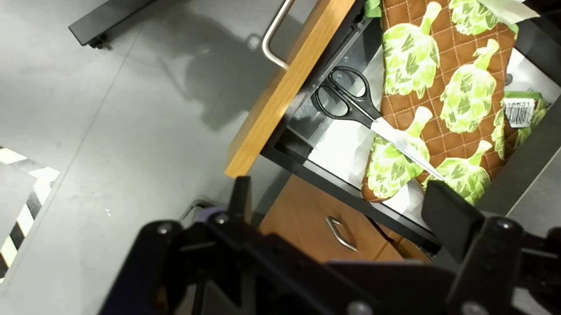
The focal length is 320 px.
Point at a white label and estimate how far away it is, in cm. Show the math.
Position in the image: (519, 106)
Edge pixels: (519, 98), (519, 127)
Apparent span = 127 - 98 = 29 px
Physical span ≈ 3.4 cm
Distance from the camera = focal length · physical span / apparent span = 320 · 3.4 / 29 = 37.5 cm
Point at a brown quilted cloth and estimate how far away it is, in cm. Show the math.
Position in the image: (449, 145)
Edge pixels: (426, 142), (487, 30)
Apparent span = √((487 - 426)² + (142 - 30)²) = 128 px
Physical span ≈ 12.7 cm
Distance from the camera = focal length · physical span / apparent span = 320 · 12.7 / 128 = 31.8 cm
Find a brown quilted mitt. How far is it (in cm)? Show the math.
Position in the image: (445, 75)
Edge pixels: (382, 100), (501, 101)
Apparent span = √((501 - 382)² + (101 - 100)²) = 119 px
Physical span ≈ 13.1 cm
Distance from the camera = focal length · physical span / apparent span = 320 · 13.1 / 119 = 35.2 cm
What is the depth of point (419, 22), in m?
0.317
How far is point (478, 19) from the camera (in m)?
0.323
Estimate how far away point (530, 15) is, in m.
0.300
